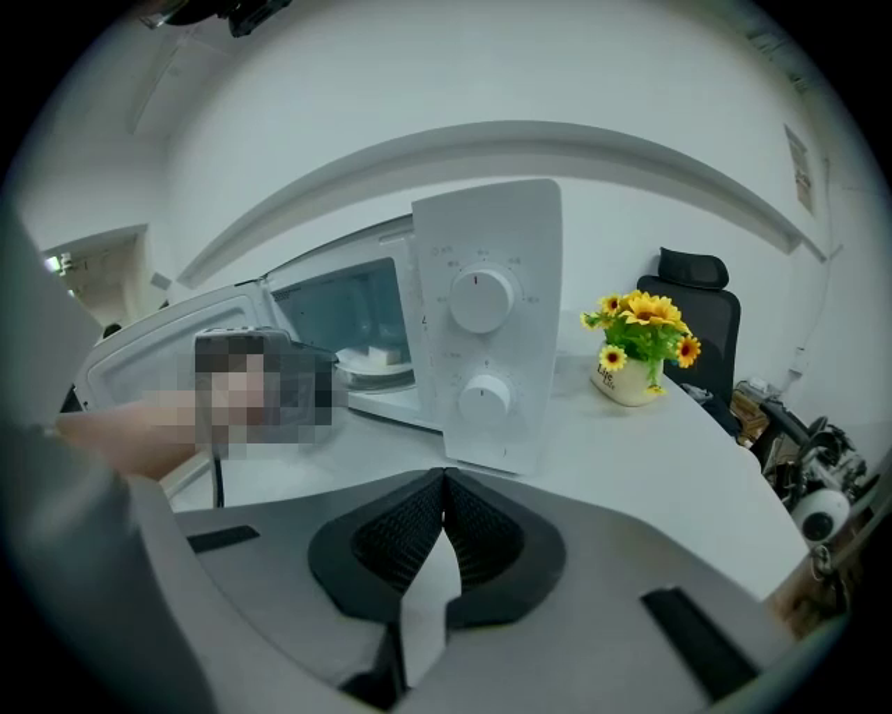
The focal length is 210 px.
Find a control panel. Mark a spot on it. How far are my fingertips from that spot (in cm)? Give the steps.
Where the fingertips would meet: at (433, 462), depth ≈ 10.7 cm
Control panel: at (485, 328), depth ≈ 12.3 cm
Forward = object depth - fingertip depth = 12.3 - 10.7 = 1.6 cm
Right of the fingertips ≈ 3.1 cm
Down from the fingertips ≈ -7.4 cm
Straight-line distance = √(forward² + right² + down²) = √(1.6² + 3.1² + (-7.4)²) = 8.2 cm
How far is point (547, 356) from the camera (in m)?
0.132
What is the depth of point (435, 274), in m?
0.138
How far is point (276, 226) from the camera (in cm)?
88.7
